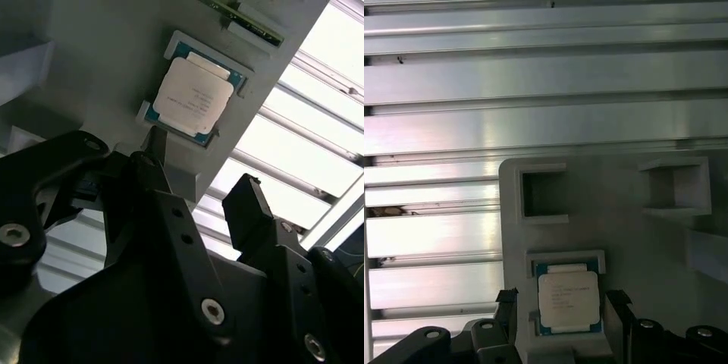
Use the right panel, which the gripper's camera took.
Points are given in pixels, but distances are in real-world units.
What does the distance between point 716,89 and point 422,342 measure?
0.26 metres

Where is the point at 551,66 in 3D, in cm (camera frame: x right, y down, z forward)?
(0.5, -9.1, 23.8)

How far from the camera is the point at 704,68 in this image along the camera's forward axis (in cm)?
24.2

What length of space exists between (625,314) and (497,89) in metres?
0.18

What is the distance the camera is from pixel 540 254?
0.21 meters

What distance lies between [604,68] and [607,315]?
18.4 cm

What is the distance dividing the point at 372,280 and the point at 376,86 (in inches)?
5.96

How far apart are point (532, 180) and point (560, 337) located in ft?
0.38

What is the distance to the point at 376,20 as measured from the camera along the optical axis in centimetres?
23.4

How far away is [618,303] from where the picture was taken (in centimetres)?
12.9

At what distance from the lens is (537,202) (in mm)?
228

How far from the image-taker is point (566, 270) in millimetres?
214

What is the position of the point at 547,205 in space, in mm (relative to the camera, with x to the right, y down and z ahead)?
(1, 18, 228)

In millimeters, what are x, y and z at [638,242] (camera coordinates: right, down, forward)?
(71, 46, 230)

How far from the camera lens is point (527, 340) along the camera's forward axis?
22.3 cm

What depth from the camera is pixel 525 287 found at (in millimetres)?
224

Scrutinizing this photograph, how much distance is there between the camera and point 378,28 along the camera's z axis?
234 mm

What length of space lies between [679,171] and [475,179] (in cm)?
15.4
